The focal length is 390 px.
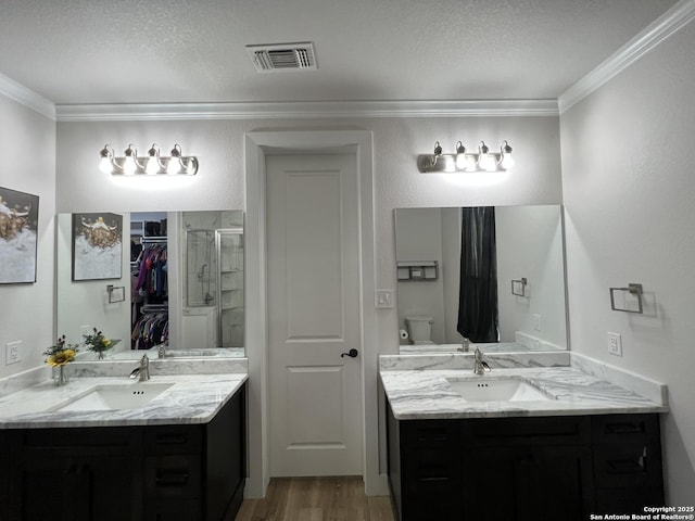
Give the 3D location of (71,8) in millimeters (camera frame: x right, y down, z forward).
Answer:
(-1122, -1025, 1594)

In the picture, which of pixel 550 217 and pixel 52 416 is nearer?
pixel 52 416

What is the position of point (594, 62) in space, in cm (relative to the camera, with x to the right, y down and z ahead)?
(132, -106, 209)

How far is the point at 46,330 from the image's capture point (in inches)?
95.6

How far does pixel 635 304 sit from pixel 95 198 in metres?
3.18

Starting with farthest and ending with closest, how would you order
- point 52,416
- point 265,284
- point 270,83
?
point 265,284 → point 270,83 → point 52,416

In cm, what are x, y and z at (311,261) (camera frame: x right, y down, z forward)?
(-25, 0, 275)

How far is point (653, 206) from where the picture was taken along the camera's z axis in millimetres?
1847

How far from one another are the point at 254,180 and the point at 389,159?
2.92 feet

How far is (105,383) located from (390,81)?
96.0 inches

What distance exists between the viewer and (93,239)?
252 cm

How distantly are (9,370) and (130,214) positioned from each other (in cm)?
108

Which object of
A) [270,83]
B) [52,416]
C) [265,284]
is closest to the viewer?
[52,416]

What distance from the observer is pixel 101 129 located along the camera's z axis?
8.38 feet

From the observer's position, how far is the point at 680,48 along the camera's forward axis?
1.69 meters

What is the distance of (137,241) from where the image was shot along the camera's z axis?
2.51m

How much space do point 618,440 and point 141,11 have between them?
2841 millimetres

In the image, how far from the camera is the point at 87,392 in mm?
2199

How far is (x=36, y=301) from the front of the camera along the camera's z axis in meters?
2.35

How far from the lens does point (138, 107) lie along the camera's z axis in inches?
99.1

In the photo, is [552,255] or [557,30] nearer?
[557,30]

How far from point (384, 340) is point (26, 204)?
89.7 inches
